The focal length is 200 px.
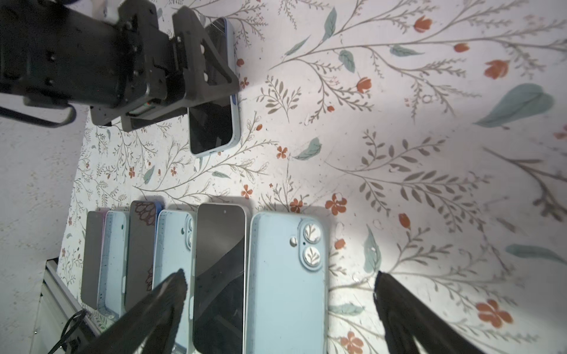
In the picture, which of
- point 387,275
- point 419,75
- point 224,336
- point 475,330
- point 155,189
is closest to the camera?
point 387,275

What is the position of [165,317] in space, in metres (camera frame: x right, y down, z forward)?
(-0.047, 0.055, 0.080)

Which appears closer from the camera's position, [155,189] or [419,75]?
[419,75]

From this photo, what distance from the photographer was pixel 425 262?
13.1cm

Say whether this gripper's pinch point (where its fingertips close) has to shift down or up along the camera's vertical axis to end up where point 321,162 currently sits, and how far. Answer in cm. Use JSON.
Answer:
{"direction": "up", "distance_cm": 5.9}

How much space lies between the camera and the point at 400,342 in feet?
0.260

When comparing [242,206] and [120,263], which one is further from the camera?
[120,263]

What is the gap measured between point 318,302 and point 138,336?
13.0cm

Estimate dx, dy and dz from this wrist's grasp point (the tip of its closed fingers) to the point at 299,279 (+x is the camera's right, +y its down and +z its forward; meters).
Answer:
(0.015, 0.035, 0.073)

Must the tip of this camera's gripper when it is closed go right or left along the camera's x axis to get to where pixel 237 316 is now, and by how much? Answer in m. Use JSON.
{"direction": "left", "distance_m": 0.042}

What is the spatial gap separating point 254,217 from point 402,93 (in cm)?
15.5

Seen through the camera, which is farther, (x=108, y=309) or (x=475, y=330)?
(x=108, y=309)

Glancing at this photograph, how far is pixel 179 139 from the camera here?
0.271 meters

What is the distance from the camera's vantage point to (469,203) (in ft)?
0.405

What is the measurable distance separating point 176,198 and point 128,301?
16.2 centimetres

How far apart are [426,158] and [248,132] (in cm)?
16.0

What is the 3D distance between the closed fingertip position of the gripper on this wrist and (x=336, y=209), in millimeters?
84

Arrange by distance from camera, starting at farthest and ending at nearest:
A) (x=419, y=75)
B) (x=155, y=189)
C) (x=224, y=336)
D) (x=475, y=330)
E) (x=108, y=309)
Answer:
(x=108, y=309), (x=155, y=189), (x=224, y=336), (x=419, y=75), (x=475, y=330)

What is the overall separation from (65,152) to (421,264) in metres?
0.694

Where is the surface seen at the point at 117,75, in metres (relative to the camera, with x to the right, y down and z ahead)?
(-0.115, -0.063, 0.137)

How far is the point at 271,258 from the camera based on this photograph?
0.596 ft

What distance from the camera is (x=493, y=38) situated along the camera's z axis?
12.6cm

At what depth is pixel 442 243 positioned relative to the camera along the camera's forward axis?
0.420 ft

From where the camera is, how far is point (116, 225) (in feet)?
1.067

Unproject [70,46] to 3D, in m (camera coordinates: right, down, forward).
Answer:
(-0.125, -0.070, 0.117)

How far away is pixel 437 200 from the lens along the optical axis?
13.1 cm

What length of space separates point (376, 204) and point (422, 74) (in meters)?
0.094
